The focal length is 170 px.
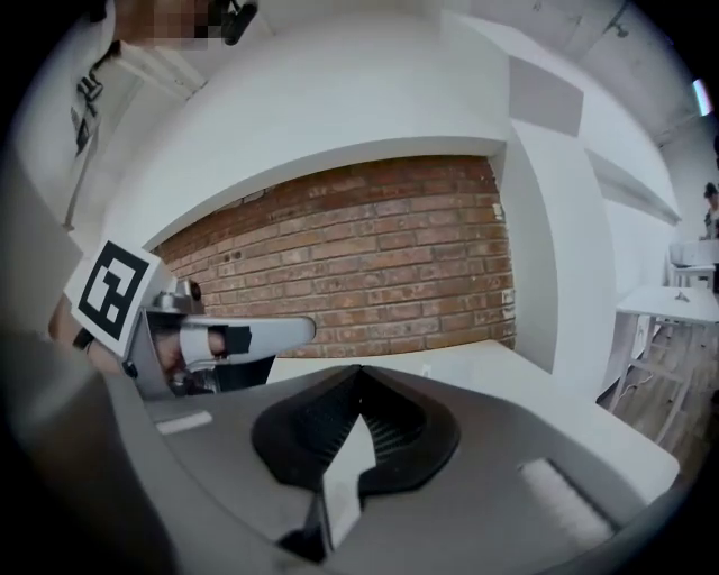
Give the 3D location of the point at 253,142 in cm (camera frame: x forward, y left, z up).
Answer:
(43.0, 38.6, 50.5)

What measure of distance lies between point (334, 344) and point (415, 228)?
466mm

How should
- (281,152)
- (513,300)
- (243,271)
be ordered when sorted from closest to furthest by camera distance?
1. (281,152)
2. (513,300)
3. (243,271)

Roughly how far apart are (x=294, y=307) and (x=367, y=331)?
0.27 m

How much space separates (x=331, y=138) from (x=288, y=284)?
1.607ft

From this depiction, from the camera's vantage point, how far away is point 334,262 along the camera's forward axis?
54.7cm

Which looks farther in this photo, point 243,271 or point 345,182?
point 243,271

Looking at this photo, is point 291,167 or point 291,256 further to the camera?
point 291,256

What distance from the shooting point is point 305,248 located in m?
0.56

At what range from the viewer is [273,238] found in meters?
0.57

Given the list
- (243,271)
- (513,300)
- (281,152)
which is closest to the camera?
(281,152)

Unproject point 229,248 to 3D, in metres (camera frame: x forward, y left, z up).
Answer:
(0.601, 0.560, 0.153)

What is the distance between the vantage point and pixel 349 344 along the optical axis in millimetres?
550

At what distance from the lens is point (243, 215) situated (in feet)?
1.93

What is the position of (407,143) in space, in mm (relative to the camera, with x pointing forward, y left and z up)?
(401, -130, 413)

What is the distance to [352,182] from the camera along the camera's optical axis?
0.53 m

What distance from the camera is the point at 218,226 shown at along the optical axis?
0.61m

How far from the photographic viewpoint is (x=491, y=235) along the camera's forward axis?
1.570ft

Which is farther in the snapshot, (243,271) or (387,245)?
(243,271)

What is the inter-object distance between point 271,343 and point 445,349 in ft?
1.76

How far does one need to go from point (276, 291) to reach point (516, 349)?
90.2cm

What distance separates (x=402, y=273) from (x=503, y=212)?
431 millimetres

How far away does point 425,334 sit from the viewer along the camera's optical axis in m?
0.52
